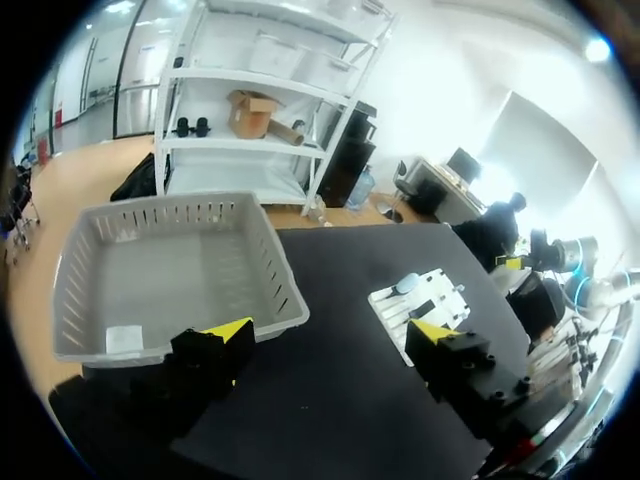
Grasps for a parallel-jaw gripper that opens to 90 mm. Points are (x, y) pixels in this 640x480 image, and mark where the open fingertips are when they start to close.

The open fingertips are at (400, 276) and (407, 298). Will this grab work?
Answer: Yes

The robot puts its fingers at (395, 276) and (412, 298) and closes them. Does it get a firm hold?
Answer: Yes

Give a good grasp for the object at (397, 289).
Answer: [[398, 277], [405, 296]]

